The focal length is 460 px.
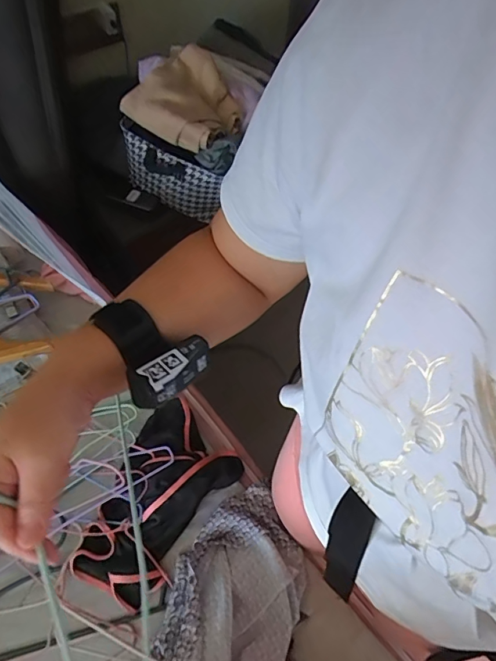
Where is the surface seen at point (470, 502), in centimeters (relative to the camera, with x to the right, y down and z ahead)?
(11.8, 9.1, 24.2)

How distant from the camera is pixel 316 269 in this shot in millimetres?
309

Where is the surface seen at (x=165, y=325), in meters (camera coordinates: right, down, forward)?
(-0.067, -0.004, 0.370)

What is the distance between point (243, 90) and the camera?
3.424ft

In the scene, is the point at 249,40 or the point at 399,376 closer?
the point at 399,376

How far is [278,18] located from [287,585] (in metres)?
1.541

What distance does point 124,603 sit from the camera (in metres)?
0.678

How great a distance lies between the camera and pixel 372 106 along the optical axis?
21.8cm

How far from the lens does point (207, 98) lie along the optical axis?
3.372ft

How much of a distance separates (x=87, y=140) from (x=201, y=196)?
27.7 cm

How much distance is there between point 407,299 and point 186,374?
0.600 feet

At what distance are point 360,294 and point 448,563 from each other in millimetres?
168

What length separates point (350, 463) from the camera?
0.303m

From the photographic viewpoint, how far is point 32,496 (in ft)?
0.937

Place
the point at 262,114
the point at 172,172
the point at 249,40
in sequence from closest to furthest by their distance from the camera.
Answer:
the point at 262,114 < the point at 172,172 < the point at 249,40

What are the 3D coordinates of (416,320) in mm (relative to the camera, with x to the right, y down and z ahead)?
(86, -5, 233)

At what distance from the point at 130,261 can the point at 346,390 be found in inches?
36.87

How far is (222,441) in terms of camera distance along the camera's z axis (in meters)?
0.824

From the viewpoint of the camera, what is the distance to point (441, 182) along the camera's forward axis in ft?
0.663

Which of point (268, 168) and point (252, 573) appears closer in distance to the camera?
point (268, 168)

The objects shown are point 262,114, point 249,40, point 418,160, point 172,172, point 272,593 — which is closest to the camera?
point 418,160

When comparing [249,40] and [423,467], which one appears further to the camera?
[249,40]

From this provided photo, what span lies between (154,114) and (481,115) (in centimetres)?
97.8
